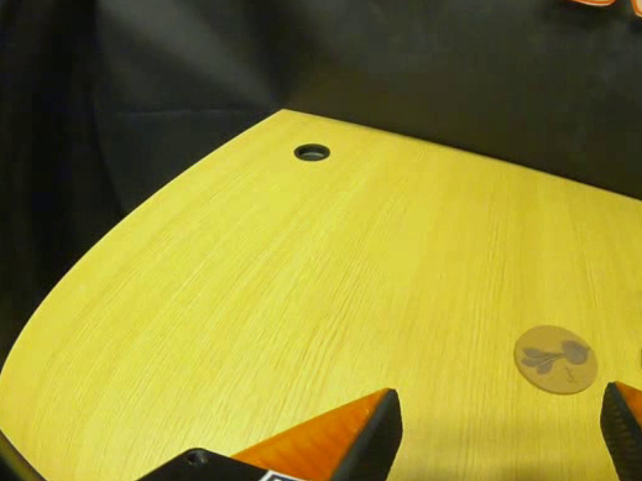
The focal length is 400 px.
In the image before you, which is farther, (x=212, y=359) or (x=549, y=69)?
(x=549, y=69)

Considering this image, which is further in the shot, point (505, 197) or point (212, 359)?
point (505, 197)

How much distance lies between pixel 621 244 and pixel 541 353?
273 millimetres

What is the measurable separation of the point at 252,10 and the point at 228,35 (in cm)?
6.2

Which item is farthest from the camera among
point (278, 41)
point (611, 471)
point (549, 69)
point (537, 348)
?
point (278, 41)

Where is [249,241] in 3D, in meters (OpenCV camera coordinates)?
(-0.083, 0.002, 0.448)

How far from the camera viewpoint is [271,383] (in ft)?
1.025

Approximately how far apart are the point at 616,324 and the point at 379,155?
0.440 meters

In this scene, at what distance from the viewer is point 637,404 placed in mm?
94

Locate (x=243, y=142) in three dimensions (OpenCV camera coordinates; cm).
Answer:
(-13.9, -17.2, 63.2)

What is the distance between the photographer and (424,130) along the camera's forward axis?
0.614 meters

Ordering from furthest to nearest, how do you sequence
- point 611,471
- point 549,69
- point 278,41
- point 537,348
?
1. point 278,41
2. point 549,69
3. point 537,348
4. point 611,471

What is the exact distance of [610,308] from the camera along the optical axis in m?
0.344

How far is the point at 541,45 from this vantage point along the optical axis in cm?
43.4

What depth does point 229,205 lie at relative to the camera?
1.643 ft

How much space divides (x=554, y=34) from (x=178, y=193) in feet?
1.887

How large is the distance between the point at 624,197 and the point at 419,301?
1.542ft

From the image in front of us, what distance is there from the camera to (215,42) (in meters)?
0.609

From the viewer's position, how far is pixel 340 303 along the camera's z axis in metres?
0.379

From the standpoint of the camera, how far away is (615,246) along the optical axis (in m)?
0.428

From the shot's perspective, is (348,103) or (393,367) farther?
(348,103)

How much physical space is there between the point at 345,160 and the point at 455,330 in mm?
350

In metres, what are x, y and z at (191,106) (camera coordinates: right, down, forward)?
(-0.268, -0.261, 0.681)
